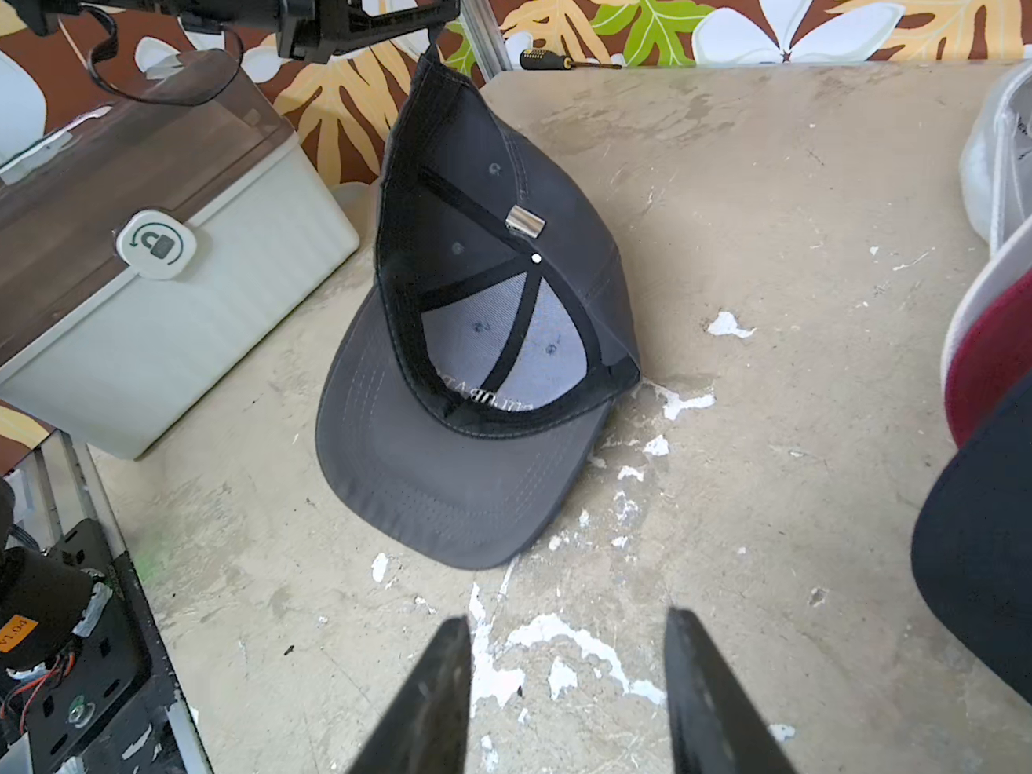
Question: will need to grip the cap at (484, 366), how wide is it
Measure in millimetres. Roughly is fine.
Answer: 176 mm

